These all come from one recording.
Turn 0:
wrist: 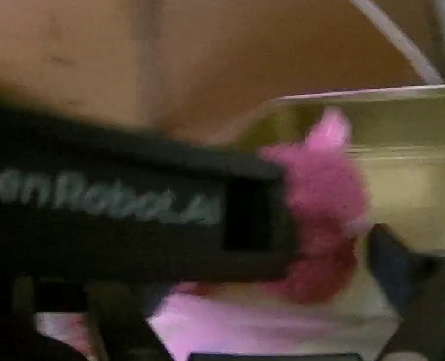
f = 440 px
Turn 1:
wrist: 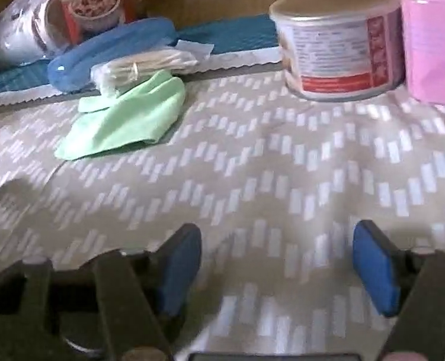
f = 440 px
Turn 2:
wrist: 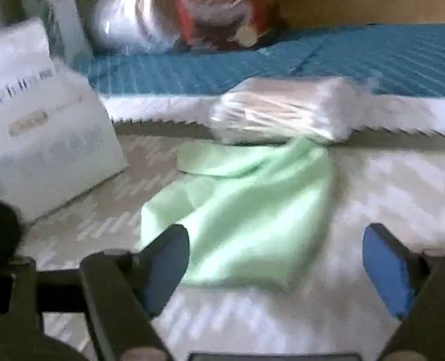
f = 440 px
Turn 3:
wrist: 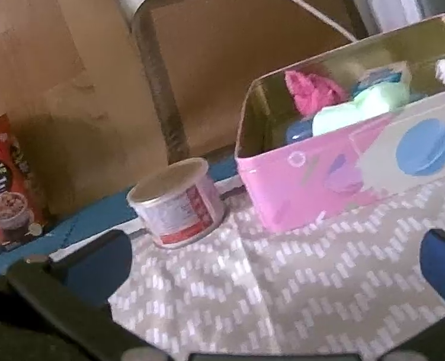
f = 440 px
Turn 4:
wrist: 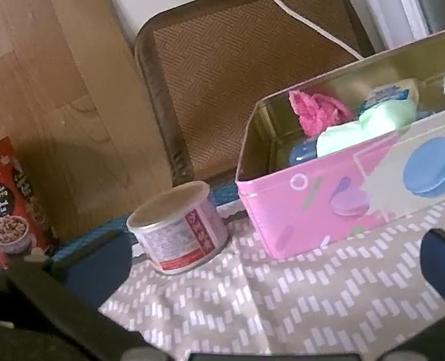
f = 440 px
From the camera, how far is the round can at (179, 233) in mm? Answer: 362 millimetres
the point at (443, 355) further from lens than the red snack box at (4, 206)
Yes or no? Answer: no
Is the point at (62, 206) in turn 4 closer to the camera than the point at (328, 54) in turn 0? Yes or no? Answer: no
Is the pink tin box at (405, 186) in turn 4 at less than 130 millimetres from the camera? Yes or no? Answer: no
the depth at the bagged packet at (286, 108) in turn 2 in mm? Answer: 200 millimetres
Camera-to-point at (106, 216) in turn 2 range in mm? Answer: 200 millimetres
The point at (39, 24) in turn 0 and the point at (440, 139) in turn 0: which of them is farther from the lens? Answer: the point at (39, 24) in turn 0
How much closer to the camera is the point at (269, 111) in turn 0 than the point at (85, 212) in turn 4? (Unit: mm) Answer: 308 millimetres
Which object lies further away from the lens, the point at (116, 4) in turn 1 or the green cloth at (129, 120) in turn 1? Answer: the point at (116, 4) in turn 1
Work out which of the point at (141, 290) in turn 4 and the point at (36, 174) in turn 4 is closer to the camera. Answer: the point at (141, 290) in turn 4
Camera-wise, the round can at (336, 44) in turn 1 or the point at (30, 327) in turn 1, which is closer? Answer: the point at (30, 327) in turn 1
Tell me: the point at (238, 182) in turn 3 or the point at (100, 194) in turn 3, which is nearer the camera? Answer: the point at (238, 182) in turn 3
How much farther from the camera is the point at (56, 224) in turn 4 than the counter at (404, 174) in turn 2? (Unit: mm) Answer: 514 millimetres
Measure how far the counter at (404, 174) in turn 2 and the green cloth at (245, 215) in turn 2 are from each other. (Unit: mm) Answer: 67 millimetres
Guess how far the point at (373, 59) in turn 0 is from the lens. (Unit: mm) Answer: 445 millimetres
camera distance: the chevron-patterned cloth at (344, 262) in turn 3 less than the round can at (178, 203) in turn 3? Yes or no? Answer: yes
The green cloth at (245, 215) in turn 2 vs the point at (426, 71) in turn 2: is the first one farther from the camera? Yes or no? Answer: no
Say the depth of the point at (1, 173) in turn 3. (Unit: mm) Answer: 565 millimetres
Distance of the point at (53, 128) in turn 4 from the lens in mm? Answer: 647 millimetres
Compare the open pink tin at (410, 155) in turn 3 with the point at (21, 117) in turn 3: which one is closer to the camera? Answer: the open pink tin at (410, 155) in turn 3
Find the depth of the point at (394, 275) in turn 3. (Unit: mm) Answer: 242 millimetres
